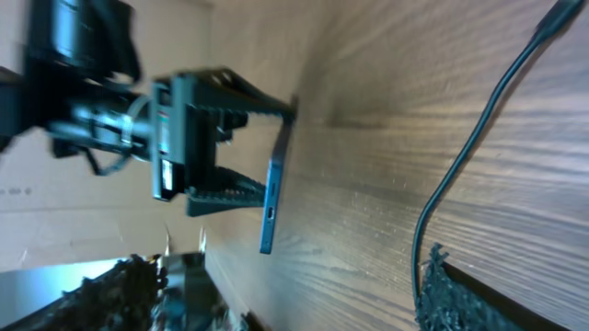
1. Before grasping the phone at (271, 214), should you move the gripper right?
no
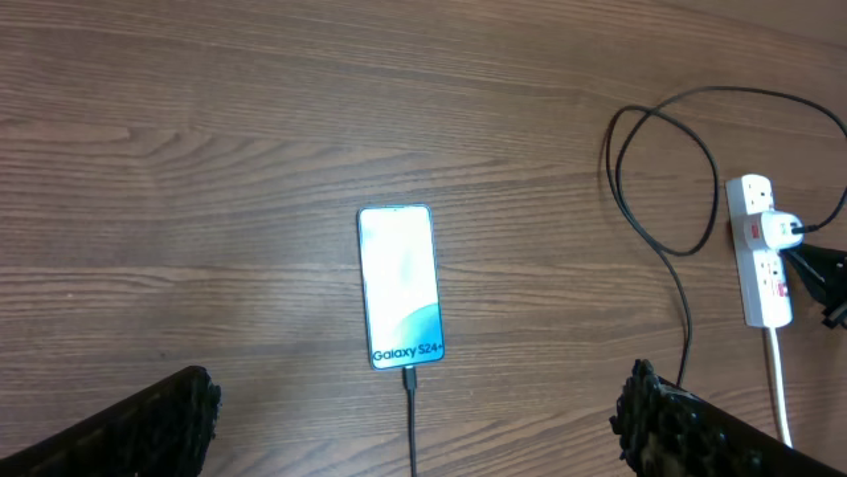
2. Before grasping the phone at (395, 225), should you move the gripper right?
no
